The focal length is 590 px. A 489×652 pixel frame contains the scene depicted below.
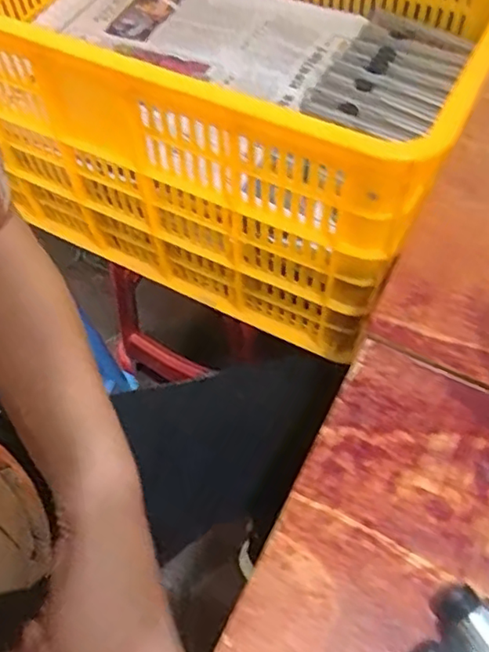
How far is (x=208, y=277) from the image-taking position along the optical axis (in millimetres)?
676

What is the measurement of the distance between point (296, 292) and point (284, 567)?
12.03 inches

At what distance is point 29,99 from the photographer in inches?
21.74

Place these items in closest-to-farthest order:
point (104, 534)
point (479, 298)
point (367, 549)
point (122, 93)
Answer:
point (104, 534) → point (367, 549) → point (479, 298) → point (122, 93)

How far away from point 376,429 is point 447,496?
0.173 ft

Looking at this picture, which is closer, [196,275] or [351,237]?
[351,237]

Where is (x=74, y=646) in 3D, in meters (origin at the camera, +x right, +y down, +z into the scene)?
(-0.074, 0.139, 0.267)

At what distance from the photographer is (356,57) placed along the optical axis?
2.191 feet

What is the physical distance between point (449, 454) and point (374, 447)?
0.144ft

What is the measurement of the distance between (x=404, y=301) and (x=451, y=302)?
3.2cm

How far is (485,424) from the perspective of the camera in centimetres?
36.6

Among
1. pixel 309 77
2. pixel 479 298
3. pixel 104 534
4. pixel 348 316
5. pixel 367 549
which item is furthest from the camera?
pixel 309 77

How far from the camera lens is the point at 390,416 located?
1.211ft

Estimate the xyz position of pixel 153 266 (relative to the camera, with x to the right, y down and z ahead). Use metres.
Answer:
(-0.107, -0.071, 0.697)

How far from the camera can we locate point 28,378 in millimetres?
323

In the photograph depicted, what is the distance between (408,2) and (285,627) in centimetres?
68.0

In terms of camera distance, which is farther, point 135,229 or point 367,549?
point 135,229

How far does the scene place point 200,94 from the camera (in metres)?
0.427

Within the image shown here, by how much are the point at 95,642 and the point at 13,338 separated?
0.521ft

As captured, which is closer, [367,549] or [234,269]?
[367,549]

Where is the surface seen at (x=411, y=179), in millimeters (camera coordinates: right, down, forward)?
(115, -101, 404)

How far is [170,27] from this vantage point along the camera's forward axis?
2.412 ft

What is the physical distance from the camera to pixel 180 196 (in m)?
0.572
